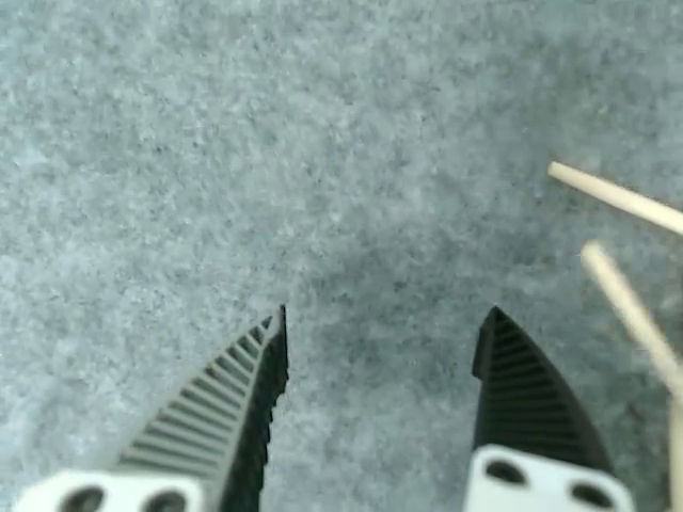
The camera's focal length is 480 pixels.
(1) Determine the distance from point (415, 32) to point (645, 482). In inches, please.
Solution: 6.4 inches
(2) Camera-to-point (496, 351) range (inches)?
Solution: 4.3 inches
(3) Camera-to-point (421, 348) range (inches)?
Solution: 6.1 inches
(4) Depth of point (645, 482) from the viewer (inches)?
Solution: 6.1 inches
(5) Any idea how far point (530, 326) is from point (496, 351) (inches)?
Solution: 2.0 inches
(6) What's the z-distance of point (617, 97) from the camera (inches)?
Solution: 5.9 inches
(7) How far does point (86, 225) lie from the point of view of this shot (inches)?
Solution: 6.4 inches
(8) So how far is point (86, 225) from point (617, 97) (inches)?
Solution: 6.9 inches
